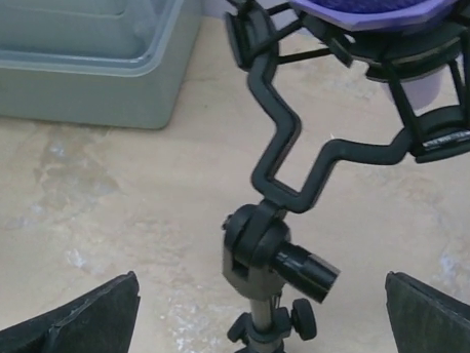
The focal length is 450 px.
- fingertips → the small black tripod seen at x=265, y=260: 0.025 metres
